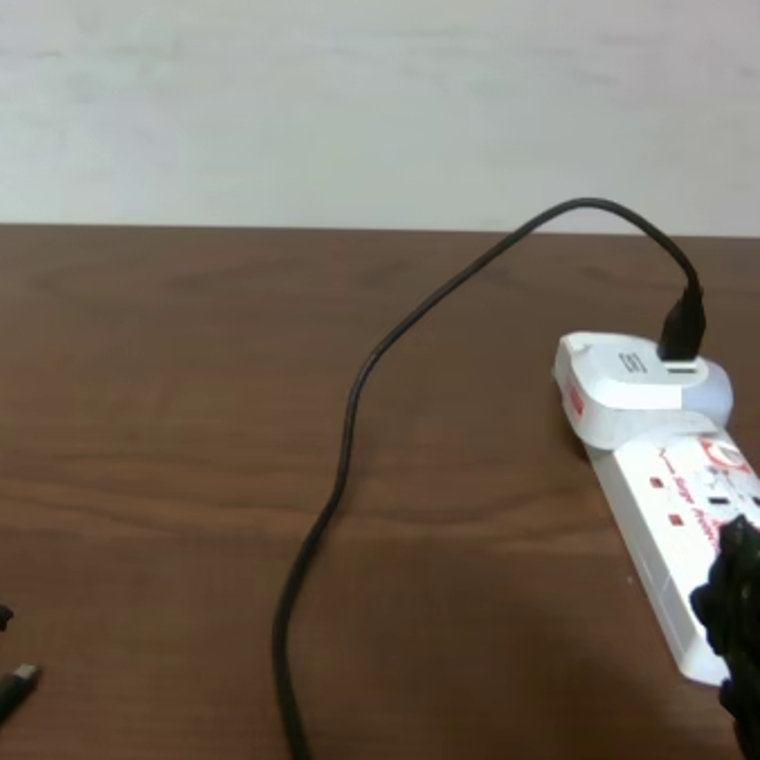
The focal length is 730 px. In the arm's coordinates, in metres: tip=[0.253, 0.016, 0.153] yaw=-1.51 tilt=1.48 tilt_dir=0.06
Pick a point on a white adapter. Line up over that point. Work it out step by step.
White adapter: pixel (648, 403)
Going straight down, the gripper lands: below the picture
Error right in the picture ≈ 0.152 m
Error up in the picture ≈ 0.214 m
Picture right, in the arm's axes = (cos(yaw), sin(yaw)) = (cos(-1.51), sin(-1.51)) = (0.061, -0.998)
Picture up, in the arm's axes = (-sin(yaw), cos(yaw)) = (0.998, 0.061)
Move = error right * picture right + error up * picture up = 0.152 * (0.061, -0.998) + 0.214 * (0.998, 0.061) = (0.223, -0.139) m
Goal = tip + move = (0.253, 0.016) + (0.223, -0.139) = (0.476, -0.123) m
Distance to move = sqrt(0.223^2 + (-0.139)^2) = 0.263 m
Lined up already (within 0.02 m)? 0.263 >= 0.02, so no
